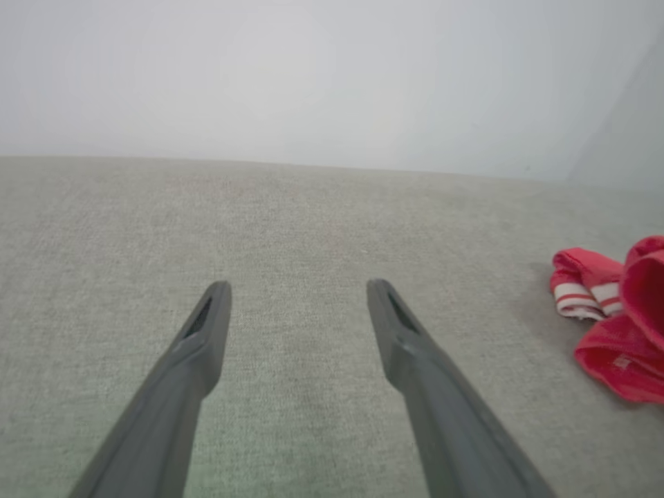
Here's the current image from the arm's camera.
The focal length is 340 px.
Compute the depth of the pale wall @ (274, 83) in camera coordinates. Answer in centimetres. 44.8cm
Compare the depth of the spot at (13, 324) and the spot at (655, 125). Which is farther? the spot at (655, 125)
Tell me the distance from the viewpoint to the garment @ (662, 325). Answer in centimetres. 15.8cm
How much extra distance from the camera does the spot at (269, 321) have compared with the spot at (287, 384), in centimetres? 2.3cm
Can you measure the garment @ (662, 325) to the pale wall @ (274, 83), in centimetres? 44.9cm
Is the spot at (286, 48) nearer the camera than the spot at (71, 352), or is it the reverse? the spot at (71, 352)
